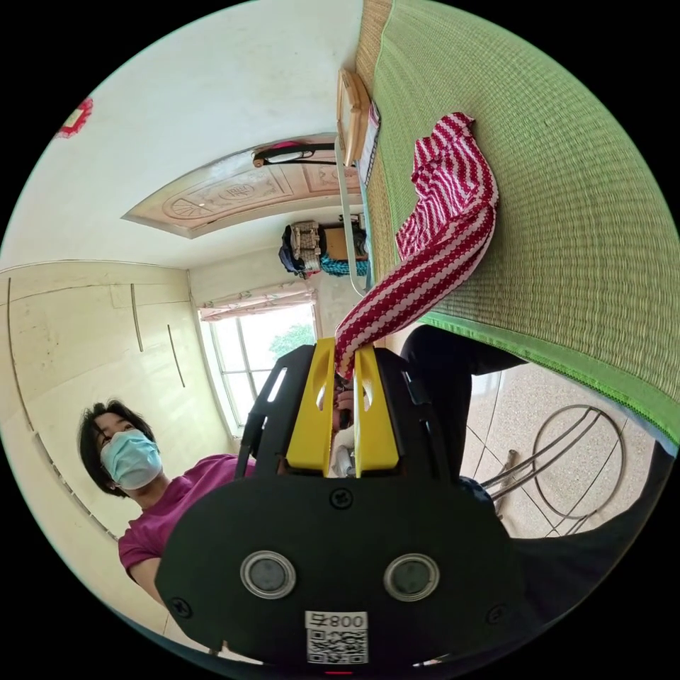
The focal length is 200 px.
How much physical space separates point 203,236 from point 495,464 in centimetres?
292.9

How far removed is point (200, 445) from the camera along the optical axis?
241.8 centimetres

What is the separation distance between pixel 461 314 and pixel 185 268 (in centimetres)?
352.7

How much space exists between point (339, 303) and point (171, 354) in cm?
250.9

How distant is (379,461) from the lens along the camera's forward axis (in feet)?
0.20

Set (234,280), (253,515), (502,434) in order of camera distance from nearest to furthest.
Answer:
(253,515) < (502,434) < (234,280)

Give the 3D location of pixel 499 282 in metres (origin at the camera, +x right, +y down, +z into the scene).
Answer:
(0.165, -0.067, 0.166)

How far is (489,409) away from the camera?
79.1 cm

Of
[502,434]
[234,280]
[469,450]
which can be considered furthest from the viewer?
[234,280]

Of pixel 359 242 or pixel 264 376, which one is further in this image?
pixel 264 376

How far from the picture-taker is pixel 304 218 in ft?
5.74

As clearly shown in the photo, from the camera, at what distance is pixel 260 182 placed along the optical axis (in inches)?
42.54

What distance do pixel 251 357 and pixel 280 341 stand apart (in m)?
0.61

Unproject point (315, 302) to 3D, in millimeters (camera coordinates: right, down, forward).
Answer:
(-383, -601, 2672)

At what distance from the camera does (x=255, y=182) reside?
3.487ft

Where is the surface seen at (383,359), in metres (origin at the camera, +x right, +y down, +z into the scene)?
(0.021, 0.007, 0.101)

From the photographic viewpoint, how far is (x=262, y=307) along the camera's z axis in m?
2.63

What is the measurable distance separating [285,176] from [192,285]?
2471mm

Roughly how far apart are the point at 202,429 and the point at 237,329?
1.75 metres

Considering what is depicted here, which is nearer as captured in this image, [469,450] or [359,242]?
[469,450]

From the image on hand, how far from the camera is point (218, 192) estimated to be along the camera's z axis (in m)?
1.03

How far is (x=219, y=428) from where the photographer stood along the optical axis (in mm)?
3044

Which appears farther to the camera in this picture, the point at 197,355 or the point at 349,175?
the point at 197,355
